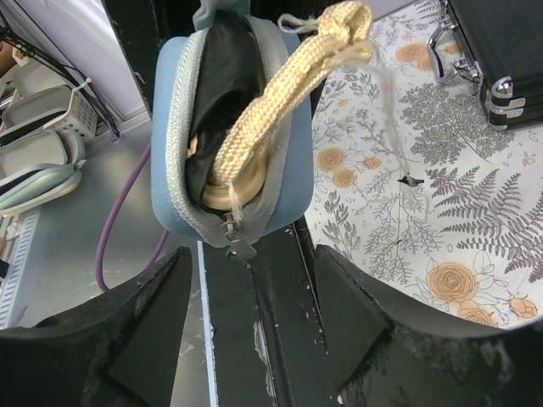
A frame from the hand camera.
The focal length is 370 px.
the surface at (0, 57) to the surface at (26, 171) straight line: 0.803 m
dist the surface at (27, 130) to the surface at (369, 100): 0.678 m
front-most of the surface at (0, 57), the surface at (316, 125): the surface at (316, 125)
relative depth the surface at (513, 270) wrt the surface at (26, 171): -0.288 m
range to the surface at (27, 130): 0.736 m
